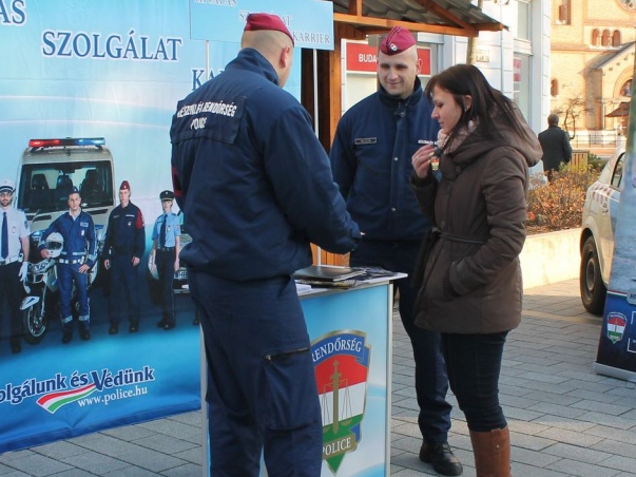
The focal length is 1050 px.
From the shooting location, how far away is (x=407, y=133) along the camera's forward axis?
5274mm

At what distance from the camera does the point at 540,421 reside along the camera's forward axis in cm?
629

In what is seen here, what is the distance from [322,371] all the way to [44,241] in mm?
2130

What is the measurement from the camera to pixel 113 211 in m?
6.12

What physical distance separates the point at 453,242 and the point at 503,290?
0.99 ft

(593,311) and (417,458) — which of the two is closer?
(417,458)

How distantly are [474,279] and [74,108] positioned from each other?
276 cm

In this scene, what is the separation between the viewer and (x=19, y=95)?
567cm

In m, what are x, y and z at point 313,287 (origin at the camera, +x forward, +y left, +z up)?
(4.33, 0.02, -0.20)

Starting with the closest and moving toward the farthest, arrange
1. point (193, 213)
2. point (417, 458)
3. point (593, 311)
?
point (193, 213) < point (417, 458) < point (593, 311)

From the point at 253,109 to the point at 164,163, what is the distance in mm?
2630

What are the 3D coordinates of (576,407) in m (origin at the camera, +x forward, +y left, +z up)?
(6.59, -1.64, -1.08)

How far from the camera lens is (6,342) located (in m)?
5.71

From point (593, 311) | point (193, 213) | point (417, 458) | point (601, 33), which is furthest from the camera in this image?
point (601, 33)

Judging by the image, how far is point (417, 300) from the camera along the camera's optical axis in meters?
4.47

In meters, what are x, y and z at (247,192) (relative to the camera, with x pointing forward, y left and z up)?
(3.84, 0.26, 0.17)

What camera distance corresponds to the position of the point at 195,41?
253 inches

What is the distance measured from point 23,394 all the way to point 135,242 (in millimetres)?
1065

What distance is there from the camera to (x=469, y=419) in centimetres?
441

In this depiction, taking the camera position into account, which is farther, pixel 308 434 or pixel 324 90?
pixel 324 90

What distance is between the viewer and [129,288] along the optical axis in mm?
6215

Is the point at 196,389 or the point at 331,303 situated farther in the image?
the point at 196,389

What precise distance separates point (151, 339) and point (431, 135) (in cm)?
217
